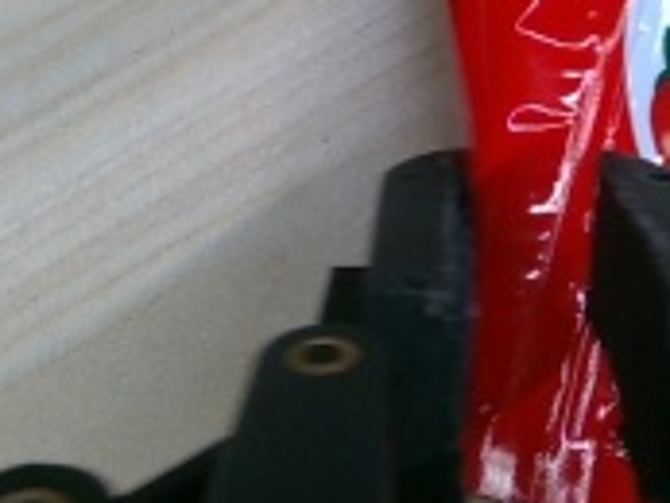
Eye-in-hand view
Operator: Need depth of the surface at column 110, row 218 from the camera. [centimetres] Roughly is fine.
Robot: About 12 cm
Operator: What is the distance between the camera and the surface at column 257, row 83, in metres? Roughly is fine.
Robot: About 0.12 m
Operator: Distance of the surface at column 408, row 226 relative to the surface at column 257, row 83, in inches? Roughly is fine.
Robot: About 2 in
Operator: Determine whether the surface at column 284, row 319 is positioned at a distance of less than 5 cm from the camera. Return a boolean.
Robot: False
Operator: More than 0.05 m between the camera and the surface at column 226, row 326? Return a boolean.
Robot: True
